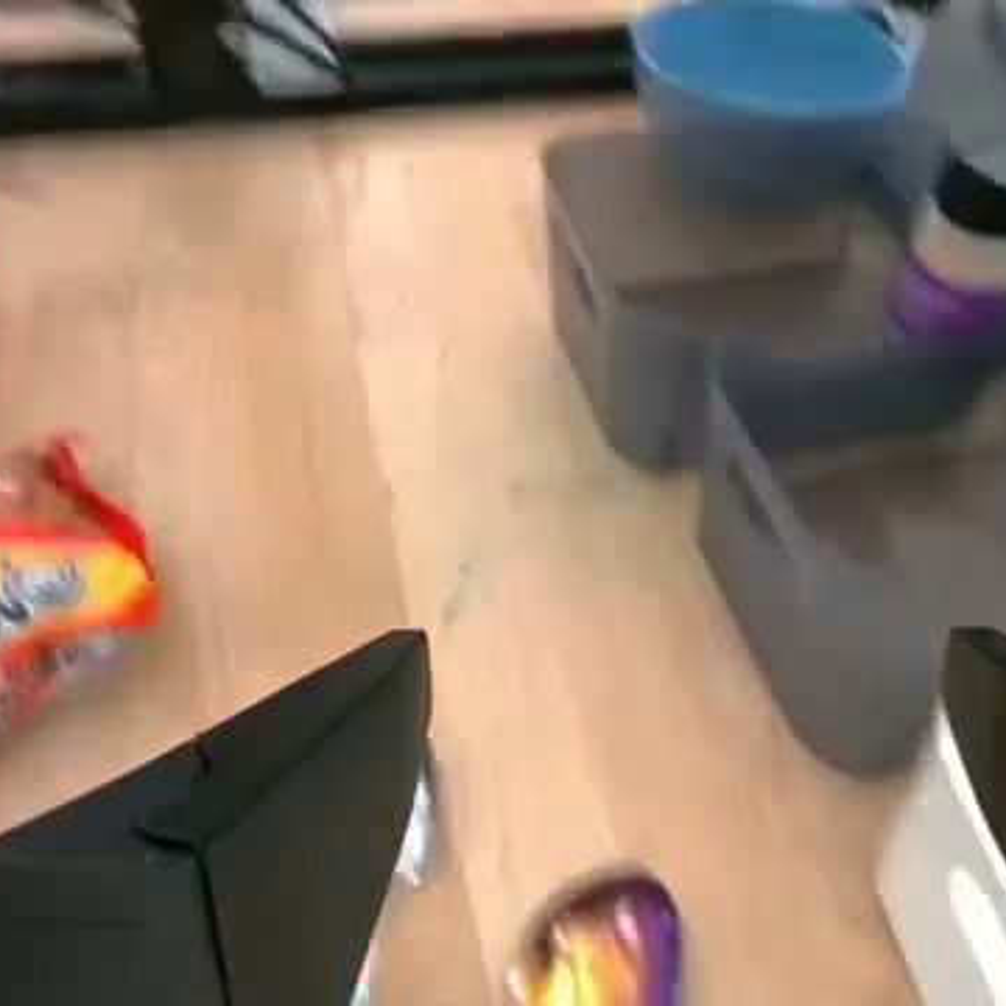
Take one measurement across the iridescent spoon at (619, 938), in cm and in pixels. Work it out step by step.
Physical size ≈ 4.3 cm
Opposite edges: (526, 938), (680, 938)
Size in the image = 680 − 526 = 154 px
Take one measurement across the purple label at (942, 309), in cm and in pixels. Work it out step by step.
Physical size ≈ 4.5 cm
Opposite edges: (890, 294), (1000, 326)
Size in the image = √((1000 − 890)² + (326 − 294)²) = 115 px
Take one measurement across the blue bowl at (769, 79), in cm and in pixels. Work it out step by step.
Physical size ≈ 13.0 cm
Opposite edges: (641, 101), (901, 101)
Size in the image = 901 − 641 = 260 px
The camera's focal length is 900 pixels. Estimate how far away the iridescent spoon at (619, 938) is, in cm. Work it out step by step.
Depth = focal length × physical size ÷ size in the image = 900 × 4.3 ÷ 154 = 25.1 cm
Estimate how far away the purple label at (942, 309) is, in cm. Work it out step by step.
Depth = focal length × physical size ÷ size in the image = 900 × 4.5 ÷ 115 = 35.2 cm
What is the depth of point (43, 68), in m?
0.52
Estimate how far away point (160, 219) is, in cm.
46.1
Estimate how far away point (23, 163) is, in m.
0.48
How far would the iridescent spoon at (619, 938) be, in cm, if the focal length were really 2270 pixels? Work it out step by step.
Depth = focal length × physical size ÷ size in the image = 2270 × 4.3 ÷ 154 = 63.4 cm
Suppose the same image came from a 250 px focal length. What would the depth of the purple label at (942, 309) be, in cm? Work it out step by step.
Depth = focal length × physical size ÷ size in the image = 250 × 4.5 ÷ 115 = 9.8 cm
